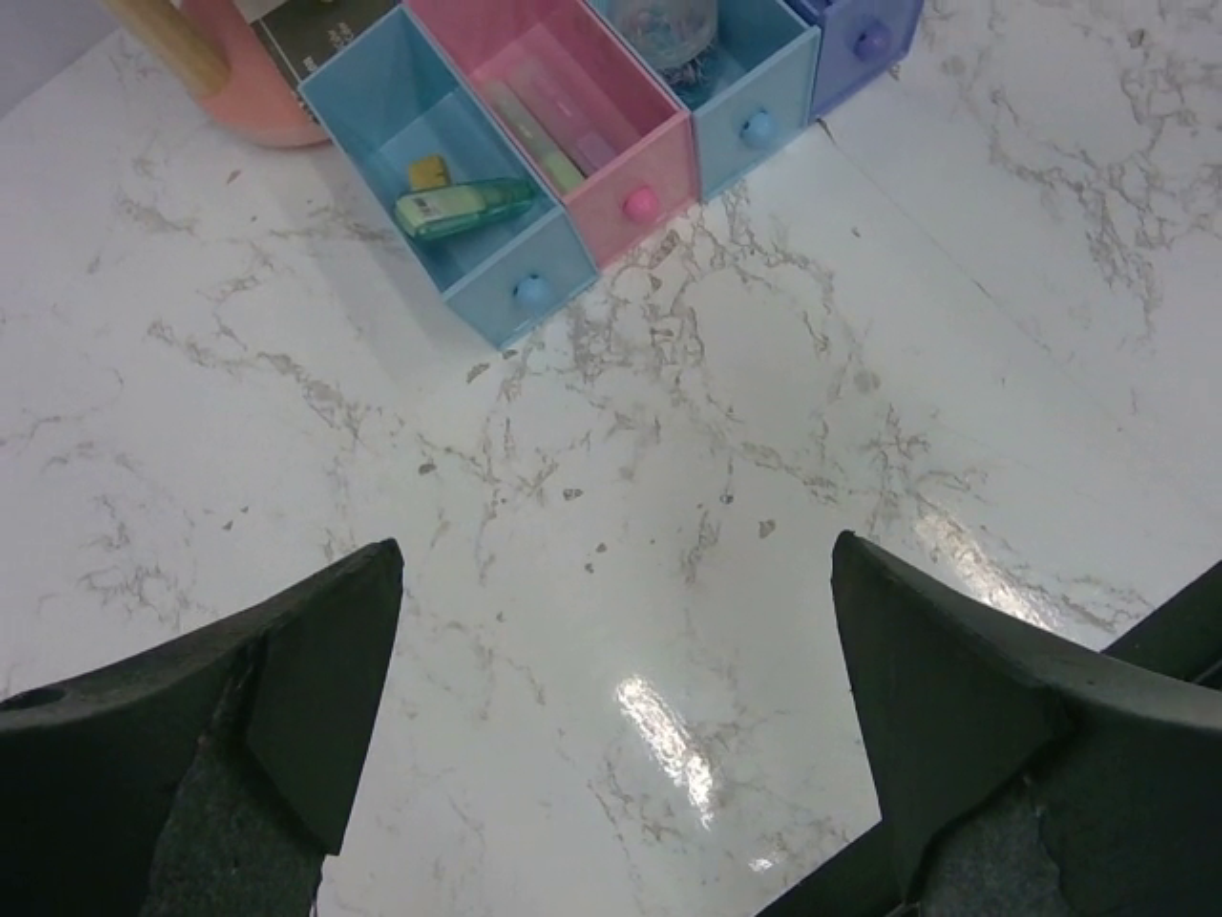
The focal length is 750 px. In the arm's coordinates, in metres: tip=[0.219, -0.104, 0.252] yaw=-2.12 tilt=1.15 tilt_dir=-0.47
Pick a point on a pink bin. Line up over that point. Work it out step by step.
Pink bin: pixel (571, 115)
Going straight down, the gripper lands at: (709, 619)
Gap right in the image ≈ -0.067 m
Gap up in the image ≈ 0.288 m
Image right, in the arm's axes = (cos(yaw), sin(yaw)) = (cos(-2.12), sin(-2.12)) = (-0.522, -0.853)
Image up, in the arm's axes = (-sin(yaw), cos(yaw)) = (0.853, -0.522)
Move = gap right * image right + gap up * image up = -0.067 * (-0.522, -0.853) + 0.288 * (0.853, -0.522) = (0.281, -0.093) m
Goal = tip + move = (0.219, -0.104) + (0.281, -0.093) = (0.500, -0.197) m
Length of the move = sqrt(0.281^2 + (-0.093)^2) = 0.296 m
Already lined up (within 0.02 m)? 0.296 >= 0.02, so no
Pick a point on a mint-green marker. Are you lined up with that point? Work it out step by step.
Mint-green marker: pixel (464, 207)
Going straight down, the gripper lands at: (709, 619)
Gap right in the image ≈ -0.119 m
Gap up in the image ≈ 0.216 m
Image right, in the arm's axes = (cos(yaw), sin(yaw)) = (cos(-2.12), sin(-2.12)) = (-0.522, -0.853)
Image up, in the arm's axes = (-sin(yaw), cos(yaw)) = (0.853, -0.522)
Move = gap right * image right + gap up * image up = -0.119 * (-0.522, -0.853) + 0.216 * (0.853, -0.522) = (0.246, -0.011) m
Goal = tip + move = (0.219, -0.104) + (0.246, -0.011) = (0.465, -0.115) m
Length of the move = sqrt(0.246^2 + (-0.011)^2) = 0.246 m
Lined up (within 0.02 m)? 0.246 >= 0.02, so no
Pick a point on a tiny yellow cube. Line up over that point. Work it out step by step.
Tiny yellow cube: pixel (430, 170)
Going straight down, the gripper lands at: (709, 619)
Gap right in the image ≈ -0.153 m
Gap up in the image ≈ 0.261 m
Image right, in the arm's axes = (cos(yaw), sin(yaw)) = (cos(-2.12), sin(-2.12)) = (-0.522, -0.853)
Image up, in the arm's axes = (-sin(yaw), cos(yaw)) = (0.853, -0.522)
Move = gap right * image right + gap up * image up = -0.153 * (-0.522, -0.853) + 0.261 * (0.853, -0.522) = (0.302, -0.006) m
Goal = tip + move = (0.219, -0.104) + (0.302, -0.006) = (0.521, -0.110) m
Length of the move = sqrt(0.302^2 + (-0.006)^2) = 0.302 m
Already lined up (within 0.02 m)? 0.302 >= 0.02, so no
